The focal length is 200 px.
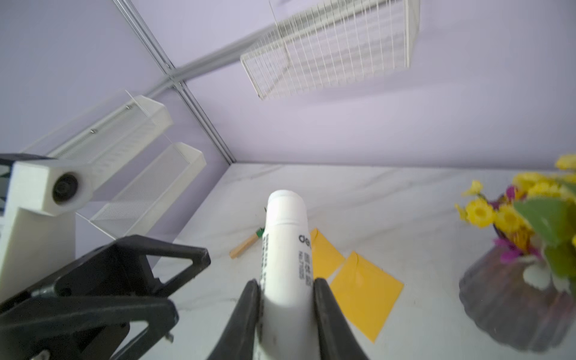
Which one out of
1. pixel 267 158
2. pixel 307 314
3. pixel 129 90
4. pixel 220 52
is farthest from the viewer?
pixel 267 158

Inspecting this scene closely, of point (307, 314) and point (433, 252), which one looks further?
point (433, 252)

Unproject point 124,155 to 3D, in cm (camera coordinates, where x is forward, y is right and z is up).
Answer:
(53.6, -42.4, 5.0)

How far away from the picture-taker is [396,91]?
454 mm

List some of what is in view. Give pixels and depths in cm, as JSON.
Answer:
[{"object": "glue stick", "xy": [286, 236], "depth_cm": 9.3}]

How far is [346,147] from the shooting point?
622 mm

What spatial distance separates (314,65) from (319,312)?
502 millimetres

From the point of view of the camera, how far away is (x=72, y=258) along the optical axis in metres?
0.161

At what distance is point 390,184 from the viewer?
53.0 centimetres

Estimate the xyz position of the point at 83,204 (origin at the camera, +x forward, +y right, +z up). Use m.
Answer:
(0.153, -0.153, -0.021)

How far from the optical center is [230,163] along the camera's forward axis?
3.210 ft

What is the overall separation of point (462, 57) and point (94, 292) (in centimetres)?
58.8

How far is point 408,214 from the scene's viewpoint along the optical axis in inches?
18.05

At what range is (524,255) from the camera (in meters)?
0.170

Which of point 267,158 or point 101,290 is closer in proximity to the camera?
point 101,290

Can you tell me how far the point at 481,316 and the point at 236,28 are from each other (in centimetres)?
71.3

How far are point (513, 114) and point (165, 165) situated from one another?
931 mm

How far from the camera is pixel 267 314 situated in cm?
7.2
